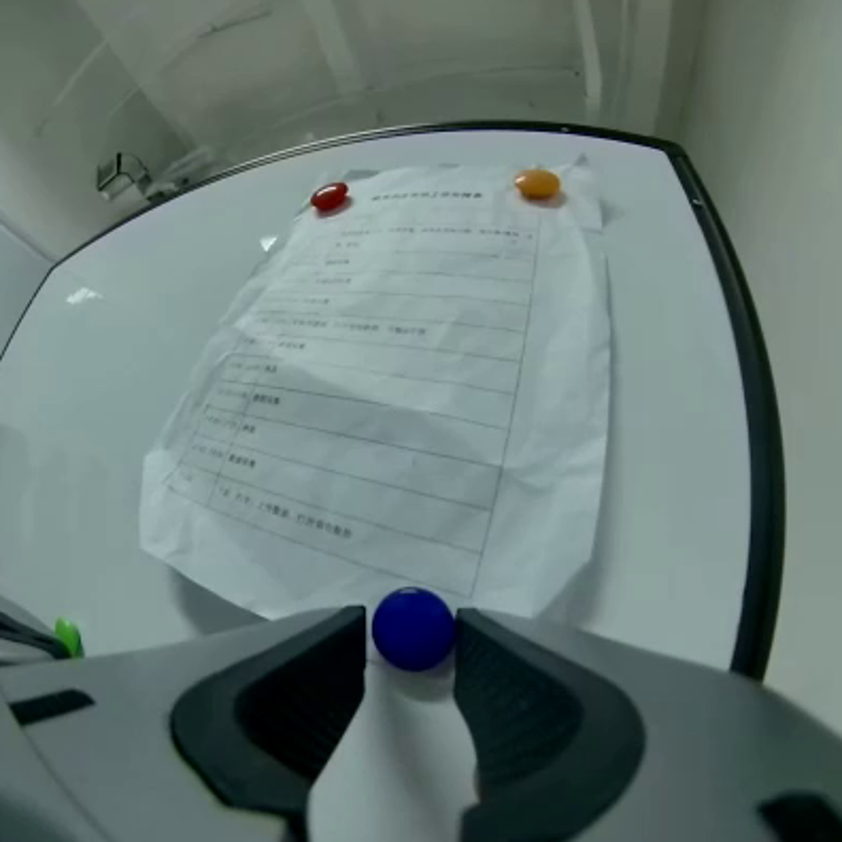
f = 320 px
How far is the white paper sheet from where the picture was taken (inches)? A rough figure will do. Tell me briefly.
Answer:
5 in from the camera.
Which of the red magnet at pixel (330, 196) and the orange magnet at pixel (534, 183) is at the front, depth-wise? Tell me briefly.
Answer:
Should be the orange magnet.
